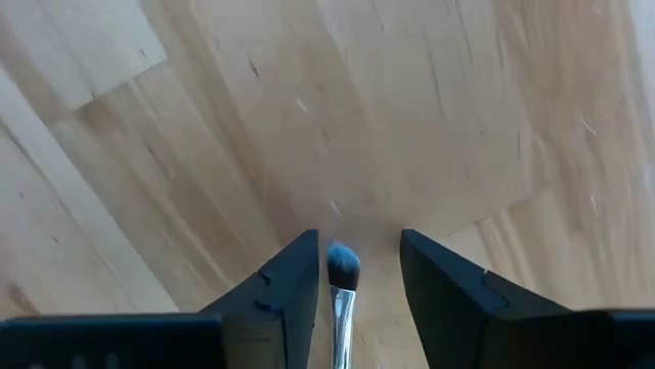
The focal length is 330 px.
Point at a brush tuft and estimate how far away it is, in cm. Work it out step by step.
Location: (342, 256)
Endpoints: (328, 267), (359, 267)
Apparent span = 359 - 328 = 31 px
Actual span ≈ 1.1 cm
Distance = focal length * actual span / apparent span = 330 * 1.1 / 31 = 11.7 cm
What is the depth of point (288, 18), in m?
0.092
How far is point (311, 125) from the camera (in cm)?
10.1
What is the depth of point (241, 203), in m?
0.107
